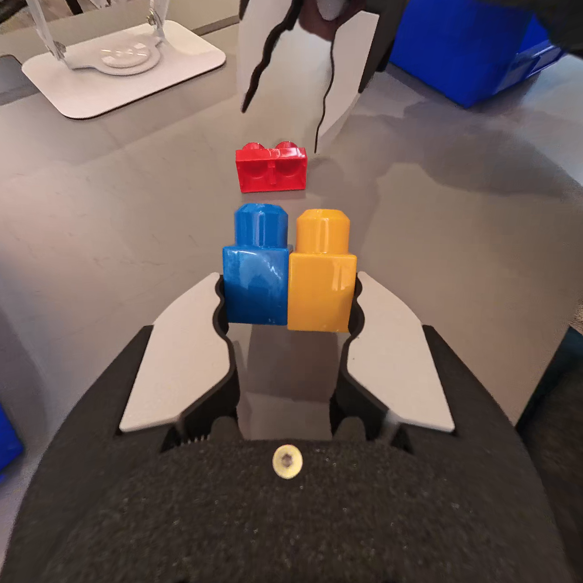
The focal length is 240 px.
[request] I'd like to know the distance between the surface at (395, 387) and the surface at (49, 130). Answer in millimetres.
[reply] 416 mm
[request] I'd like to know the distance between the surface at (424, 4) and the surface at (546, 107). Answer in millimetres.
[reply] 205 mm
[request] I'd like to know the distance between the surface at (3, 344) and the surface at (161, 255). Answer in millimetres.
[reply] 121 mm
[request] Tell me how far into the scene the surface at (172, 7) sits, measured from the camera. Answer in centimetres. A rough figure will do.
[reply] 42 cm
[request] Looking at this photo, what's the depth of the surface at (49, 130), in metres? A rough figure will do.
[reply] 0.27 m
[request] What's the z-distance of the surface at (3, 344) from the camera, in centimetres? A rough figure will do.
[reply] 17 cm
